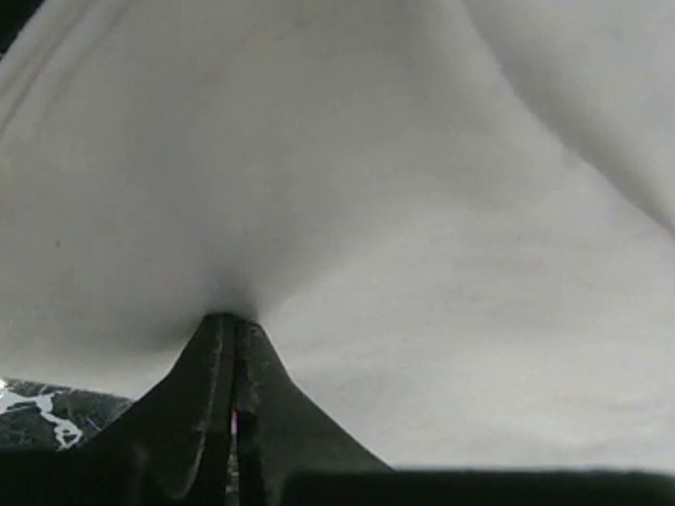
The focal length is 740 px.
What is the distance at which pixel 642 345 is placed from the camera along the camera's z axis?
7.61 inches

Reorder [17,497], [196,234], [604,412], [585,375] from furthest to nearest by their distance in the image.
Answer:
[604,412] → [585,375] → [196,234] → [17,497]

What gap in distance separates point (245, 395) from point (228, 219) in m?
0.035

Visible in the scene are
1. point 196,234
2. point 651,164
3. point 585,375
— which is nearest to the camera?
point 196,234

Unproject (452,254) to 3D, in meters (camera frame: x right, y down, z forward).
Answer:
(0.022, 0.000, 0.146)

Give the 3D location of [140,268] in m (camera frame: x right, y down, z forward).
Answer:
(-0.035, 0.003, 0.126)

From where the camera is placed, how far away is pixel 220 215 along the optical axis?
4.80 inches

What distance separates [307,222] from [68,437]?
0.084 meters

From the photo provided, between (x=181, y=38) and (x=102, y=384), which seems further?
(x=102, y=384)

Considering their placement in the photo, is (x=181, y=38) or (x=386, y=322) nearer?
(x=181, y=38)

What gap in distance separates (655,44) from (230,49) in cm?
7.0

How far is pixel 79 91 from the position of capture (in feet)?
0.319

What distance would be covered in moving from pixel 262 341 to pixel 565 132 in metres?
0.063

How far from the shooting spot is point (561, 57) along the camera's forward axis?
11.9 cm

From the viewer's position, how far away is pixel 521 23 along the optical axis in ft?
0.366

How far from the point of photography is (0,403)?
0.490 ft

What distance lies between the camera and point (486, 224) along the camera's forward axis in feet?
0.464

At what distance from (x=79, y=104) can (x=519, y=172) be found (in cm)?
7.6

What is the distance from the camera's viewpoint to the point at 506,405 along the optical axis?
20.1cm

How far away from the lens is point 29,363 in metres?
0.136

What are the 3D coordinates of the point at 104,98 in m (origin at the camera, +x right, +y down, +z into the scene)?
(-0.033, -0.022, 0.099)
